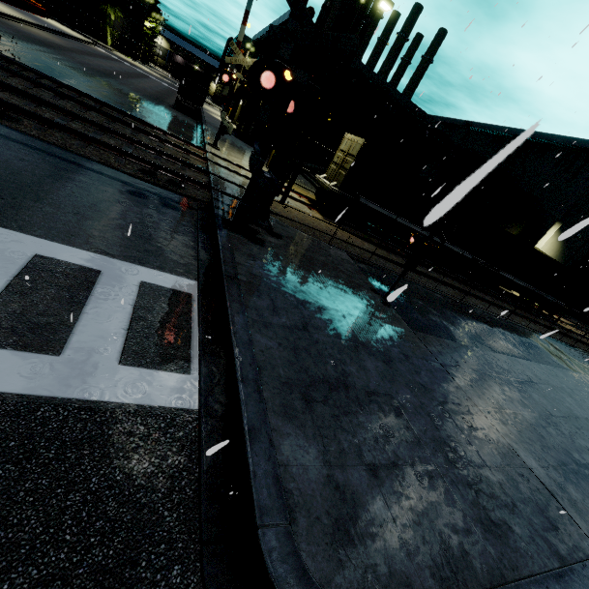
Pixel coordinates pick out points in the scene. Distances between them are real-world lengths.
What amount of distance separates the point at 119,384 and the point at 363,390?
348cm

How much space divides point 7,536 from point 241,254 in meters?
5.73

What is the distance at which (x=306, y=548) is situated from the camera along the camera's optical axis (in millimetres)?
2660

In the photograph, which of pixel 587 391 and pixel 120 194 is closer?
pixel 120 194

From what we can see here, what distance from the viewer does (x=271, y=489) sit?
115 inches

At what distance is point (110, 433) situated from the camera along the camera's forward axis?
2.95m

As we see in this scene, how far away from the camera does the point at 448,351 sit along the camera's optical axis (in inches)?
328

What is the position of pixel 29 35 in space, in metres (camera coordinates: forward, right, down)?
(22.45, -19.14, -18.74)

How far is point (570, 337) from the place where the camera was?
892 inches

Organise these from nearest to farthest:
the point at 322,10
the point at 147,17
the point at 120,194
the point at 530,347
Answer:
the point at 322,10, the point at 120,194, the point at 530,347, the point at 147,17

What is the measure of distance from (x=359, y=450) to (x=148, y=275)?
4.27 meters

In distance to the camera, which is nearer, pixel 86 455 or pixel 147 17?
pixel 86 455

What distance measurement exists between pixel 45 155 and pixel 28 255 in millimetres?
4536

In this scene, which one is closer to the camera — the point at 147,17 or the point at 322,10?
the point at 322,10

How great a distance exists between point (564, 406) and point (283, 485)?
10220 mm

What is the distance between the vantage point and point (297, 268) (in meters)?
8.18

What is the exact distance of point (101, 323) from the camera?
3974 millimetres

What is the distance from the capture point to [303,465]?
10.9 ft

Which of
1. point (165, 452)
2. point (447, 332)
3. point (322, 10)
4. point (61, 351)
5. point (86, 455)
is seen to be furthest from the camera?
point (447, 332)

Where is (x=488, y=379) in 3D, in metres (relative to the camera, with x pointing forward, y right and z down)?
(8.04, 5.07, 2.22)

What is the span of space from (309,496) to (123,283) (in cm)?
395

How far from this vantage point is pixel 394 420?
15.5 ft

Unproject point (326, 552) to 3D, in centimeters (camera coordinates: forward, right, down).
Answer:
(271, 28, 227)
